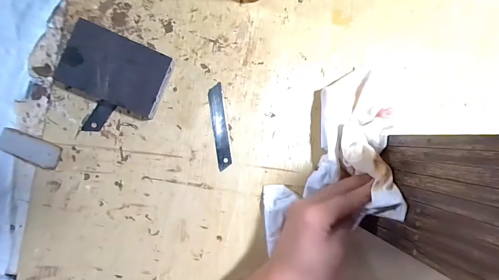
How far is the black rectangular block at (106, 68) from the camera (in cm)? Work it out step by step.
Edge pixels: (64, 48), (162, 91)
True size ≈ 11.5 cm
Size in the image = √((162 - 64)² + (91 - 48)²) = 107 px
Focal length ≈ 270 px
Depth = focal length · true size / size in the image = 270 · 11.5 / 107 = 29.0 cm
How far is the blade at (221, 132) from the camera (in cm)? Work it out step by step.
Edge pixels: (214, 85), (226, 168)
True size ≈ 9.8 cm
Size in the image = √((226 - 214)² + (168 - 85)²) = 84 px
Depth = focal length · true size / size in the image = 270 · 9.8 / 84 = 31.5 cm
